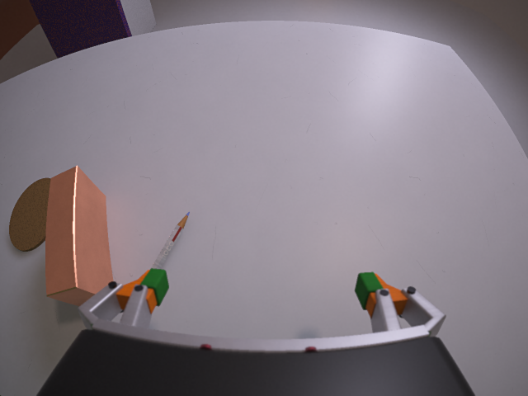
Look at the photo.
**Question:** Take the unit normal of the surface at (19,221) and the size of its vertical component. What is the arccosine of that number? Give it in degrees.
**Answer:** 0°.

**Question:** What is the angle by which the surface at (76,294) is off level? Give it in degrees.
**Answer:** 90°.

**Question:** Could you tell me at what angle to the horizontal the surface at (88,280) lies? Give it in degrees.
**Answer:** 90°.

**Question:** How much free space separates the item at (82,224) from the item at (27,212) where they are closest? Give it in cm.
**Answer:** 3.2 cm.

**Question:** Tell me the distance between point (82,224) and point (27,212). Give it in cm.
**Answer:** 14.5 cm.

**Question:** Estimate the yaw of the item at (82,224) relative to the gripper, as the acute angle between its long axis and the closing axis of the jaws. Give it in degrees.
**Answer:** 68°.

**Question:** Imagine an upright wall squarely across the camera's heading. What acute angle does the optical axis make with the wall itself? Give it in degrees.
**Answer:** 29°.

